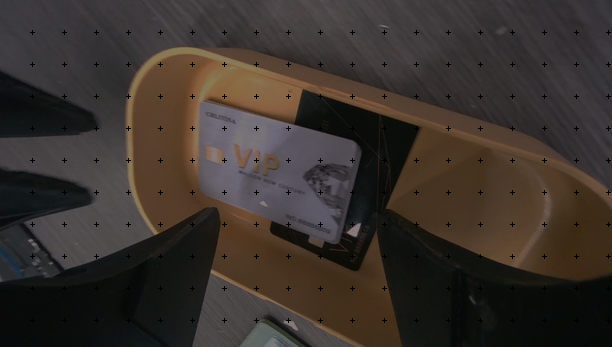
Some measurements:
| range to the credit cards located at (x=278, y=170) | 15.4 cm. |
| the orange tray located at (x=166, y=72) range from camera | 13.3 cm. |
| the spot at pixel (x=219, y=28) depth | 15.2 cm. |
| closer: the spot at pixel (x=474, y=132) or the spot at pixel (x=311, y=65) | The spot at pixel (x=474, y=132). |
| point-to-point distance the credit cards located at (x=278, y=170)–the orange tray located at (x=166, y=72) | 6.6 cm. |
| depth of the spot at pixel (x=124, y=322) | 7.2 cm. |
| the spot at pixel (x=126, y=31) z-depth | 17.3 cm. |
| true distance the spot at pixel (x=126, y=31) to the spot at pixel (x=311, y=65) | 11.2 cm. |
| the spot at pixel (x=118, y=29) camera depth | 17.4 cm. |
